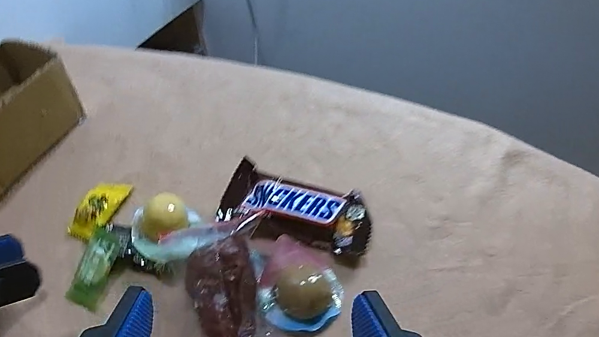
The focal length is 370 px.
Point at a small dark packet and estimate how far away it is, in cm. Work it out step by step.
Pixel: (317, 217)
Opposite edges: (226, 188), (370, 232)
Apparent span = √((370 − 226)² + (232 − 188)²) = 151 px
Real span ≈ 8.3 cm
Depth = focal length × real span / apparent span = 370 × 8.3 / 151 = 20.3 cm
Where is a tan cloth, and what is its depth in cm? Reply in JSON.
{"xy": [527, 269], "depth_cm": 16.5}
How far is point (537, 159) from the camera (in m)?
0.206
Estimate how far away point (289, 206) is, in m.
0.191
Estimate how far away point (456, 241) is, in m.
0.184
